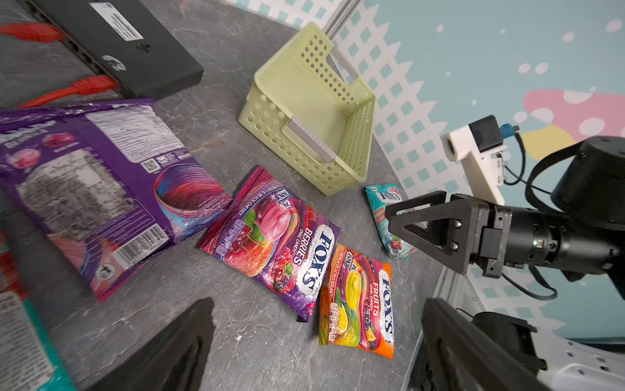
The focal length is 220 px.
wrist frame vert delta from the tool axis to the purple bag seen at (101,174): 1.5 centimeters up
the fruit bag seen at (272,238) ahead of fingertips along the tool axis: 15.1 centimeters
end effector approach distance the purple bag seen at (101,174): 10.8 centimeters
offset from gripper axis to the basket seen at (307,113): 1.8 centimeters to the left, 1.5 centimeters up
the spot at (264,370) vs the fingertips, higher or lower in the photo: lower
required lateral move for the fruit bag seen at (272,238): left
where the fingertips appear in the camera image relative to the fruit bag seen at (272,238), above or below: below
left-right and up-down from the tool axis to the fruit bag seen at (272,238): 5.3 centimeters to the left, 8.3 centimeters down
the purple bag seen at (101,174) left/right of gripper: left
